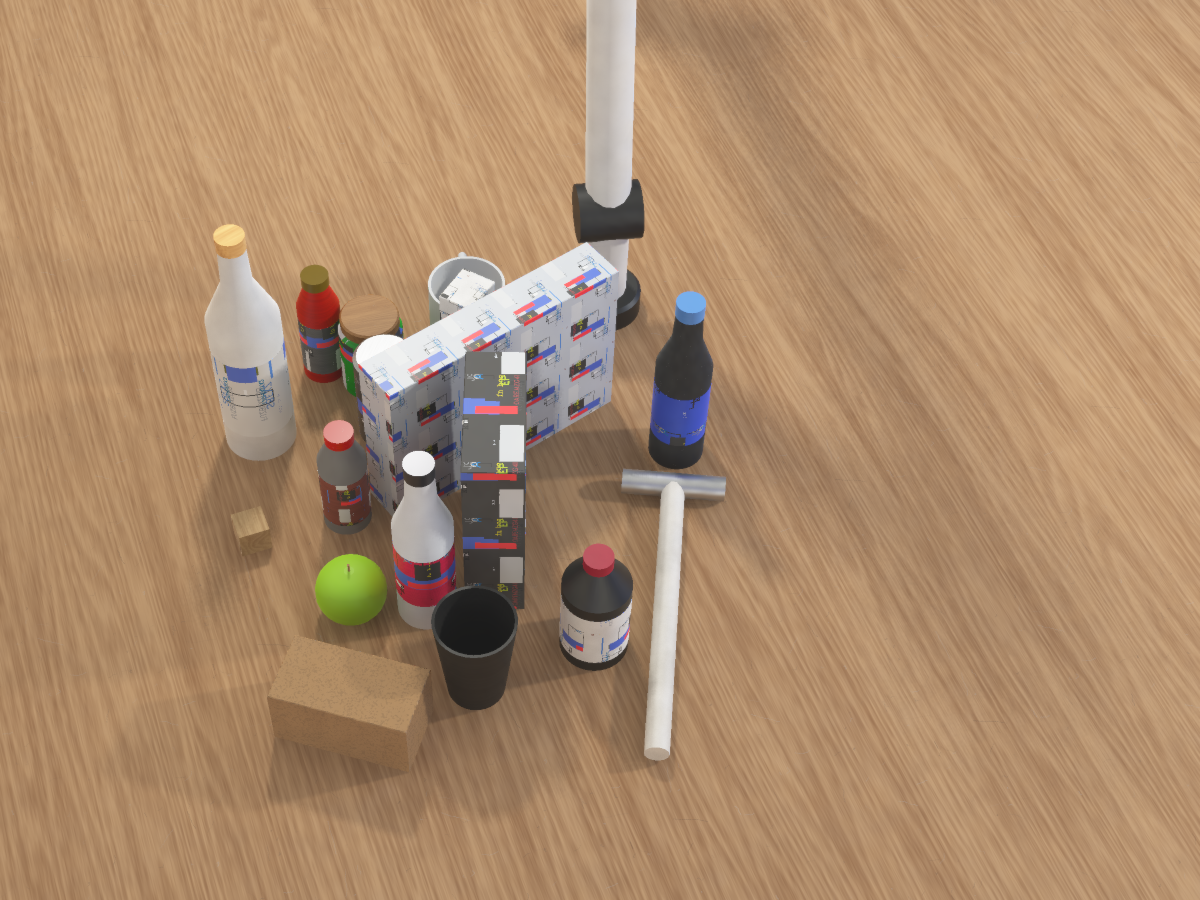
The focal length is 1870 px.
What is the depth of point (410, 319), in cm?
215.2
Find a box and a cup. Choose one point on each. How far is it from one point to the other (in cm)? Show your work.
Box: pixel (351, 703), depth: about 174.3 cm
Cup: pixel (475, 633), depth: about 183.0 cm
Difference in the image plane: about 12.4 cm
Depth difference = 183.0 - 174.3 = 8.7 cm
Straight-line distance = sqrt(difference in the image plane^2 + depth difference^2) = sqrt(12.4^2 + 8.7^2) = 15.1 cm
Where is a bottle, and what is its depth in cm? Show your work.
Position in the image: (681, 388)
Opposite edges: (654, 377), (711, 382)
Size in pixels = sqrt((711 - 654)^2 + (382 - 377)^2) = 57 px
Actual size: about 5.9 cm
Depth = focal length * actual size / size in pixels = 1870 * 5.9 / 57 = 193.6 cm
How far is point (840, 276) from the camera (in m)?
2.221
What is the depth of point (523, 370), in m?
1.811
